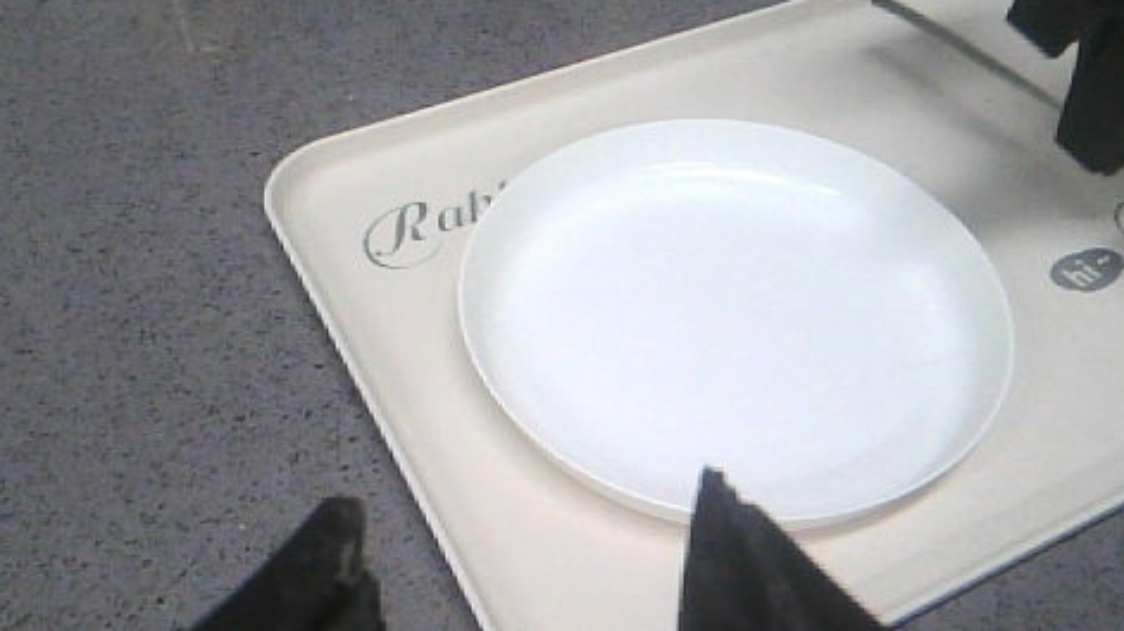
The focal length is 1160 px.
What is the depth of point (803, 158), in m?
0.45
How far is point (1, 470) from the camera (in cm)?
36.3
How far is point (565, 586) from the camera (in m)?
0.34
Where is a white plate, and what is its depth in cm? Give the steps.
Position in the image: (737, 296)
Edges: (461, 309), (1011, 333)
Size in the image = √((1011 - 461)² + (333 - 309)²) = 551 px
Real size ≈ 18.2 cm
Depth = focal length × real size / size in the image = 1160 × 18.2 / 551 = 38.3 cm
